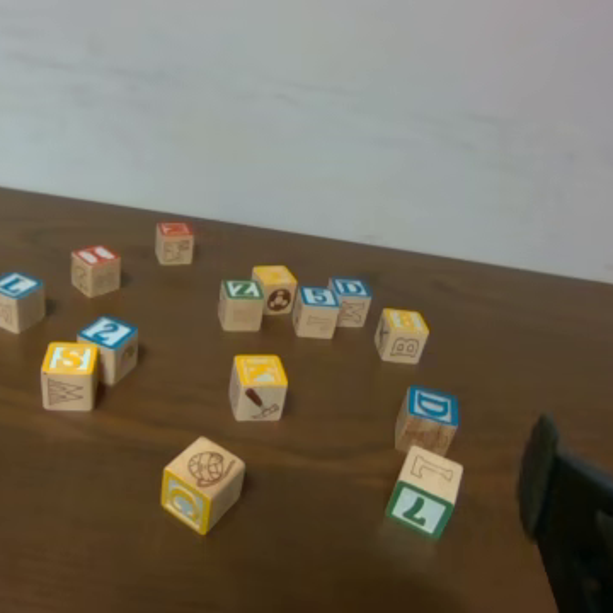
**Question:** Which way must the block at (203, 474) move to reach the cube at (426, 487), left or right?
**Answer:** right

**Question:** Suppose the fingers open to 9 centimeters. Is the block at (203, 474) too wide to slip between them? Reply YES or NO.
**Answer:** NO

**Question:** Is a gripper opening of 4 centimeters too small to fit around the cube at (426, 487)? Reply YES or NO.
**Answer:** NO

